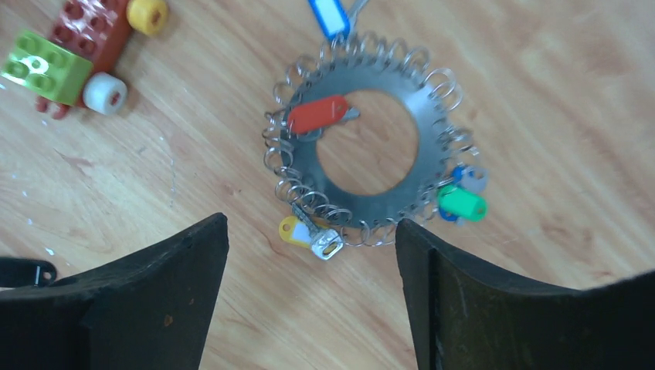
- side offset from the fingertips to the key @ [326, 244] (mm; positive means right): +7
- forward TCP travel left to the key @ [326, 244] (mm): 52
